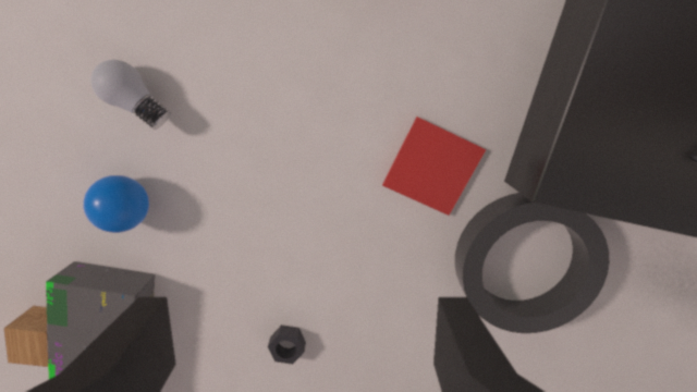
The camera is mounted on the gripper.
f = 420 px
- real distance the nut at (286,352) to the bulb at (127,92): 0.225 m.
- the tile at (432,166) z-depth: 0.300 m.
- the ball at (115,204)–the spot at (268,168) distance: 0.101 m.
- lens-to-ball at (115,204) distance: 0.274 m.
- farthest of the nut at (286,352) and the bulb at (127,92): The nut.
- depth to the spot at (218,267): 0.328 m.
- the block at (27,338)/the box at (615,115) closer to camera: The box.
